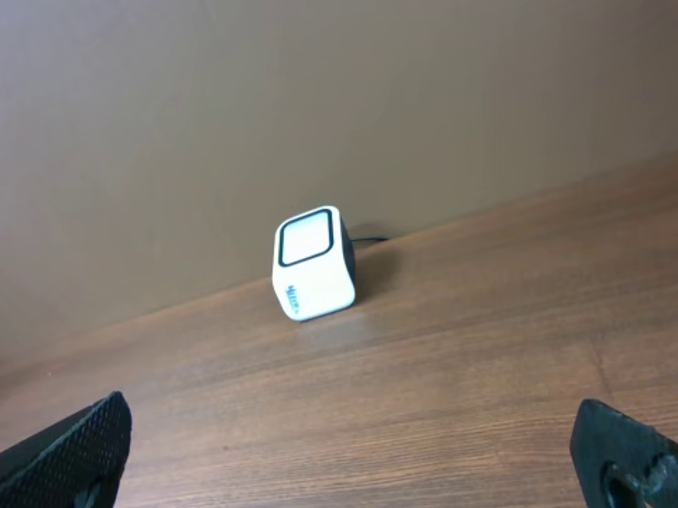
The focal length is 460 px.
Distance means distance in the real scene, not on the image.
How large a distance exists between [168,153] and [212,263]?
175 millimetres

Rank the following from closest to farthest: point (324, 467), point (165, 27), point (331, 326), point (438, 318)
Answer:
point (324, 467) < point (438, 318) < point (331, 326) < point (165, 27)

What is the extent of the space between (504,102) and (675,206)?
0.21m

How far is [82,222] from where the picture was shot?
71.1 centimetres

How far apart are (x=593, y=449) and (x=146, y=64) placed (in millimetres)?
637

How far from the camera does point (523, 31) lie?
49.7 centimetres

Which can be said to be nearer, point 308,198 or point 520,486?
point 520,486

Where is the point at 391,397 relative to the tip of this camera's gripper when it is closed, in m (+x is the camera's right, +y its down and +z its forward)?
(0.040, 0.081, 0.274)

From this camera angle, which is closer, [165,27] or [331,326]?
[331,326]

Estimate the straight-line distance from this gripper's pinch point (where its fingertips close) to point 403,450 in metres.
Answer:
0.25

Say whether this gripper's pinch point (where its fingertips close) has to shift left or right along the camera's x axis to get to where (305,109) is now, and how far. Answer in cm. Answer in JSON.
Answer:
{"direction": "left", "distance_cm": 4.4}

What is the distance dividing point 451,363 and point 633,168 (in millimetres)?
356

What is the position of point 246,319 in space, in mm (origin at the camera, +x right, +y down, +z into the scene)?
(-120, 85, 599)

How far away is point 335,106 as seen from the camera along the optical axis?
568 mm

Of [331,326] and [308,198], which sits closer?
[331,326]

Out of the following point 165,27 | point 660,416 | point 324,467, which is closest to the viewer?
point 660,416

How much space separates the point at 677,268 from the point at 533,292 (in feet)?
0.37

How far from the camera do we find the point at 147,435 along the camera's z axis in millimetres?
465

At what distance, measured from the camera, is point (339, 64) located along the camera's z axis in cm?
54.4

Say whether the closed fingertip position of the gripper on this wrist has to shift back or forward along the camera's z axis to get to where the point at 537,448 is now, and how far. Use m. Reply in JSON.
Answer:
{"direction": "forward", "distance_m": 0.183}

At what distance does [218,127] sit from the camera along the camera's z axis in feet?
1.99

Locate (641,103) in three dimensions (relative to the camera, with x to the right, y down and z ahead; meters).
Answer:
(0.348, -0.173, 0.512)

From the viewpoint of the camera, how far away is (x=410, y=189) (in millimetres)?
605

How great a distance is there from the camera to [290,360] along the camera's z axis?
0.47 m

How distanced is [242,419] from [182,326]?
282 mm

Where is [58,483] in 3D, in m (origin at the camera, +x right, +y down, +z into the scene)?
(-0.045, 0.037, 0.074)

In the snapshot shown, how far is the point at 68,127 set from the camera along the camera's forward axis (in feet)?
2.10
